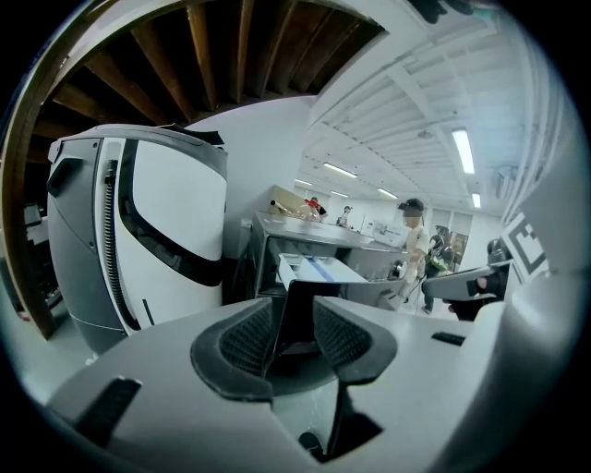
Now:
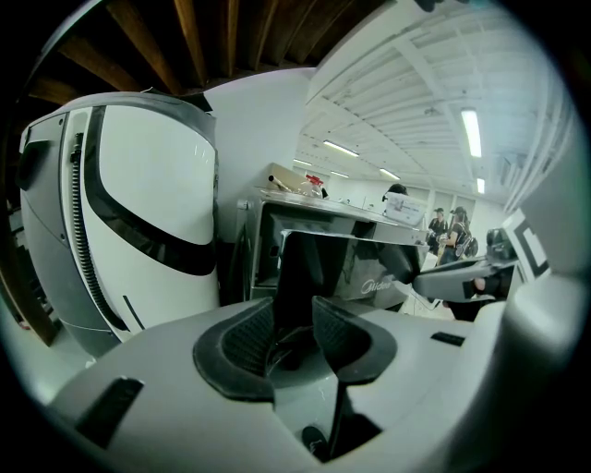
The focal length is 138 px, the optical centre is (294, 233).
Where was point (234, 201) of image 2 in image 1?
[237, 220]
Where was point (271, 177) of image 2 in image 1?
[272, 202]
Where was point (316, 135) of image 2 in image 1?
[316, 157]
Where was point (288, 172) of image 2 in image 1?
[289, 194]
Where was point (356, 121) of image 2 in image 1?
[355, 144]
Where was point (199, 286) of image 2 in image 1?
[209, 296]
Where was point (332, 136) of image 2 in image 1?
[332, 158]
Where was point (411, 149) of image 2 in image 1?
[407, 169]
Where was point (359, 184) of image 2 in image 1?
[358, 203]
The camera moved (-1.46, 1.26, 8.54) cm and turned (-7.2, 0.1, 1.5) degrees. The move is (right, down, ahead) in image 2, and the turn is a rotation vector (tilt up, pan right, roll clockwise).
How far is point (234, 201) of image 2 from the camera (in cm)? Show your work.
Match in image 1: (237, 220)
Lens distortion: small
Corrected for the turn = (237, 220) rotated by (7.2, -0.1, -1.5) degrees = (235, 204)
Disparity in y = 204 - 201 = 3 px, too small to triangulate
Depth by eye ≈ 146.3 cm
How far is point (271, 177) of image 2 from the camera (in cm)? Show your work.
Match in image 1: (272, 202)
Lens distortion: small
Corrected for the turn = (272, 202) rotated by (7.2, -0.1, -1.5) degrees = (270, 184)
Disparity in y = 184 - 177 = 7 px, too small to triangulate
Depth by eye ≈ 76.2 cm
